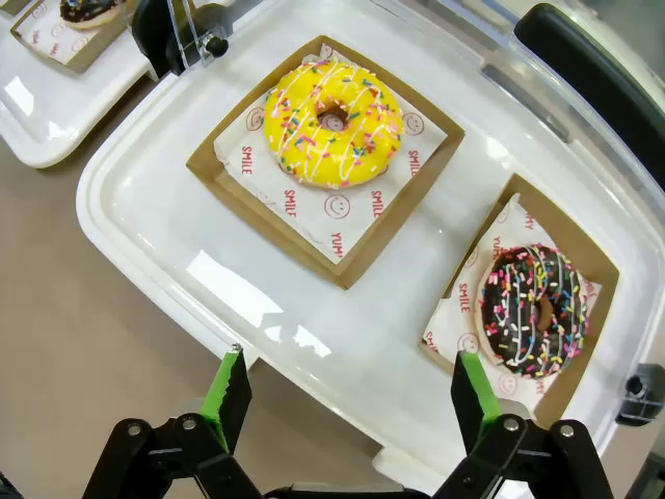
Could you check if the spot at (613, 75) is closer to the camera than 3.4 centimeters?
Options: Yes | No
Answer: No
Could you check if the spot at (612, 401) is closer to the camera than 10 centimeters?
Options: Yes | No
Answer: No
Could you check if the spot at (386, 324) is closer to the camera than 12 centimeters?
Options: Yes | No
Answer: No
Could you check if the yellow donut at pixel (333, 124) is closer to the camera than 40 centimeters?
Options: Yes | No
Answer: Yes
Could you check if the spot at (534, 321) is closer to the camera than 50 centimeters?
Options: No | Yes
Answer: Yes
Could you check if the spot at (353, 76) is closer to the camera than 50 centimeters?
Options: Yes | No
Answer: Yes
